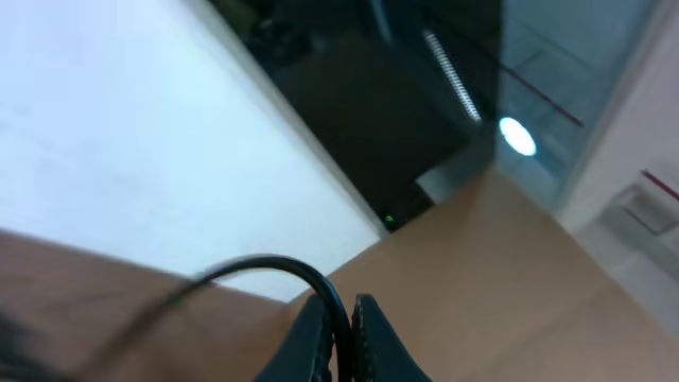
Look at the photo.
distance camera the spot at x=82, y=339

0.439 m

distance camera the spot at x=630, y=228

2.621 m

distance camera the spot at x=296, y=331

0.072 m

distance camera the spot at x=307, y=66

0.559 m

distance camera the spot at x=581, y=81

1.041 m

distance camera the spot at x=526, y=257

0.878 m

